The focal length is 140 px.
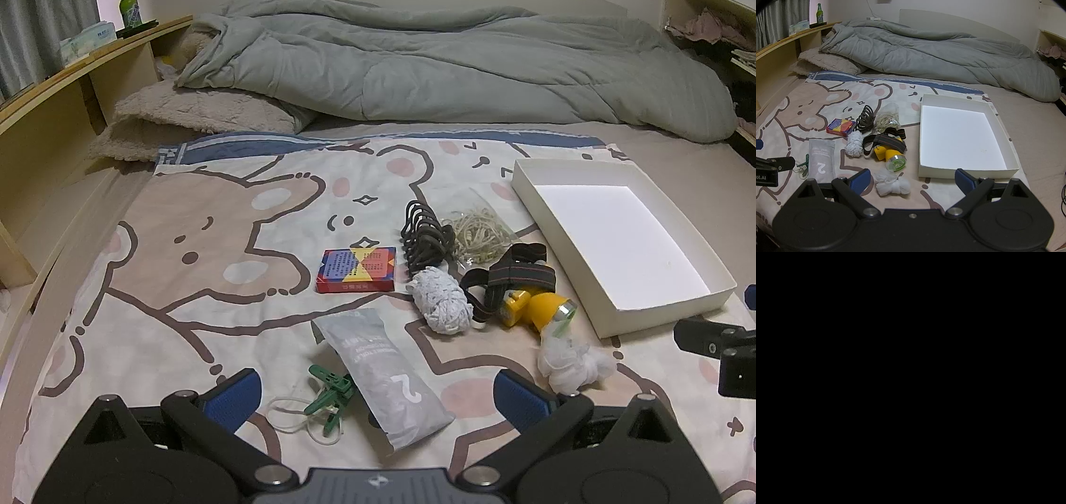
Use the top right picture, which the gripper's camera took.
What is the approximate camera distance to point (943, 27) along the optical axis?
3.129 ft

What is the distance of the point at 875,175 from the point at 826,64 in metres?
0.693

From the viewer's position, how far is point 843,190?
70 mm

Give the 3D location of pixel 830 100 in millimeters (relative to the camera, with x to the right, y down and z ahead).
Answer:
(-356, -147, 534)

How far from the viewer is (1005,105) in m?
0.634

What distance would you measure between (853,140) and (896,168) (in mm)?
129

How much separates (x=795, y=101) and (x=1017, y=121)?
3.393 feet

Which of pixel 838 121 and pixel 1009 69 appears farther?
pixel 1009 69

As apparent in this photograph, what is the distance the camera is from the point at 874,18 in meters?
0.816

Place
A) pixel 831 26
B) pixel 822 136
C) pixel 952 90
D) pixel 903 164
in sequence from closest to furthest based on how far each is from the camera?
1. pixel 903 164
2. pixel 822 136
3. pixel 952 90
4. pixel 831 26

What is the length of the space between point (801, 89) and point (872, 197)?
2.125ft

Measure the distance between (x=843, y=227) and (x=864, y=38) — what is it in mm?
940

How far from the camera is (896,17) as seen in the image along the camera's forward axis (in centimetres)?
92.8

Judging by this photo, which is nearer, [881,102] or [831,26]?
[881,102]

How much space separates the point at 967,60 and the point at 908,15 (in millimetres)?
699

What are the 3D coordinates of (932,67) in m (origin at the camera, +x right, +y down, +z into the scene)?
(0.101, -0.367, 0.724)

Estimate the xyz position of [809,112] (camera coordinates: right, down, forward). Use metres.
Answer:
(-0.419, -0.092, 0.468)

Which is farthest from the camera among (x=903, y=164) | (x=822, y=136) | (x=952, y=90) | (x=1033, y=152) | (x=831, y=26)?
(x=831, y=26)

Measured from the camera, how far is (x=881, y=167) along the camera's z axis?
0.344 m

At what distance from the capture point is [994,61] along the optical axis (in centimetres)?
72.2

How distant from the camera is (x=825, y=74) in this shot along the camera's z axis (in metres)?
0.621

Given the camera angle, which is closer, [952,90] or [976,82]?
[952,90]

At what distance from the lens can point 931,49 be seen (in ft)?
2.420
